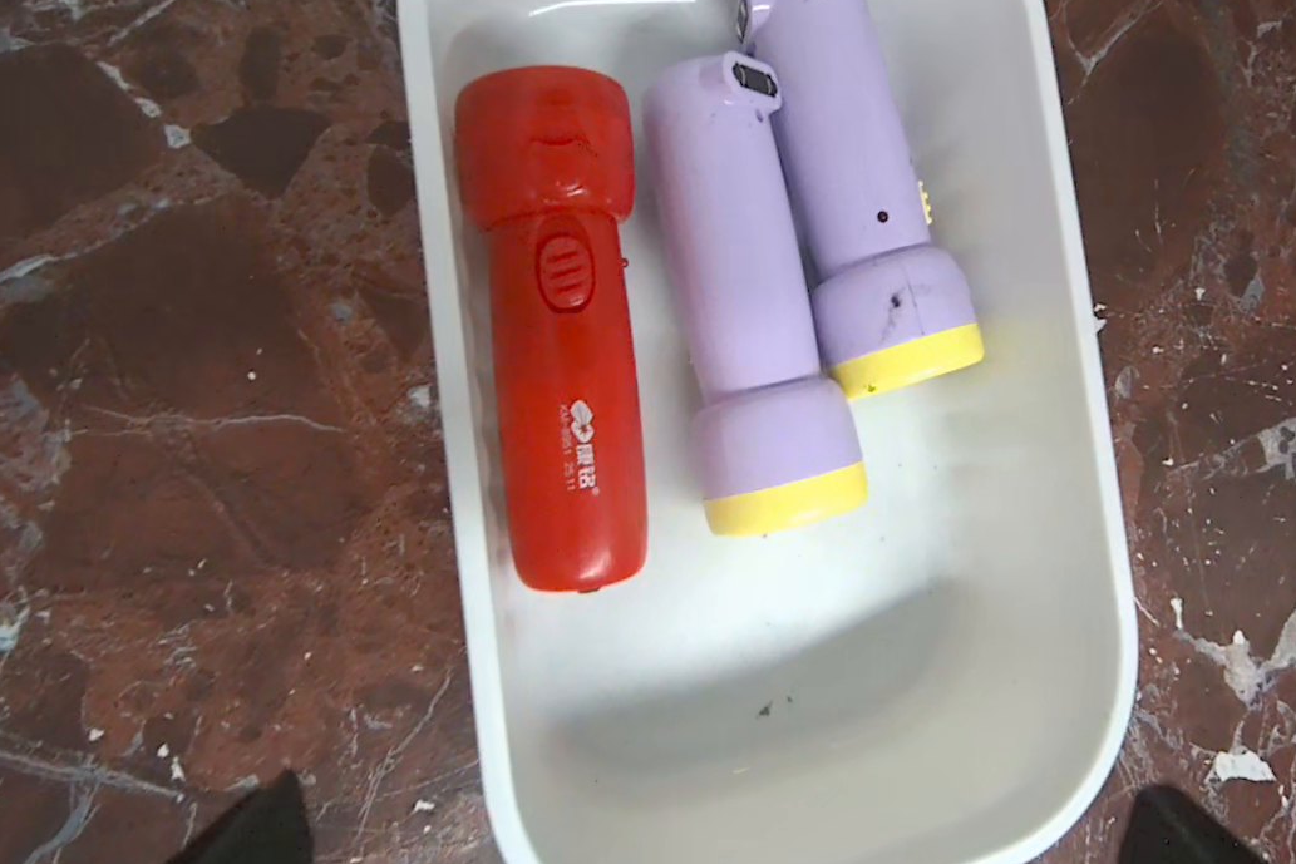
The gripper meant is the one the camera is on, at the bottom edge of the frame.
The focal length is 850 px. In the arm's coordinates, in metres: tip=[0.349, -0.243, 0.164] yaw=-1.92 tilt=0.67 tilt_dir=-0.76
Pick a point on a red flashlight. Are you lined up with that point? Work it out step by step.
Red flashlight: at (556, 334)
Going straight down, the gripper lands at: (552, 619)
Error right in the picture ≈ -0.006 m
Error up in the picture ≈ 0.069 m
Picture right, in the arm's axes = (cos(yaw), sin(yaw)) = (cos(-1.92), sin(-1.92)) = (-0.342, -0.940)
Picture up, in the arm's axes = (-sin(yaw), cos(yaw)) = (0.940, -0.342)
Move = error right · picture right + error up · picture up = -0.006 · (-0.342, -0.940) + 0.069 · (0.940, -0.342) = (0.067, -0.018) m
New position = tip + move = (0.349, -0.243) + (0.067, -0.018) = (0.416, -0.261) m
Length of the move = √(0.067² + (-0.018)²) = 0.069 m
Lined up (within 0.02 m)? 0.069 ≥ 0.02, so no
